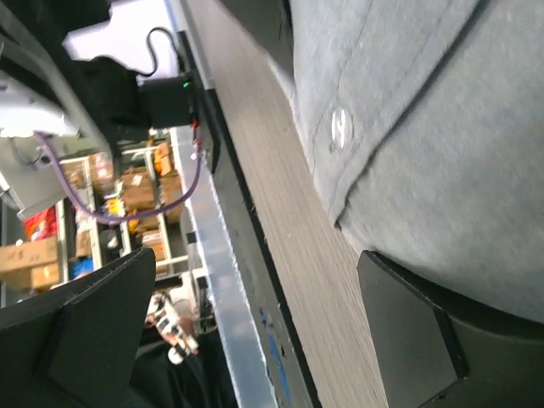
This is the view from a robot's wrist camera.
Q1. Where in the image do you see the small pale button, and how far from the camera (in millimeters)? Write "NOT_FOUND" for anything that's not in the picture.
A1. column 341, row 128, 130 mm

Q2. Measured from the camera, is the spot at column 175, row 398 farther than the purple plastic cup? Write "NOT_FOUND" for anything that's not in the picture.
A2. NOT_FOUND

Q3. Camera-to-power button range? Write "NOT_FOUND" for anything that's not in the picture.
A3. NOT_FOUND

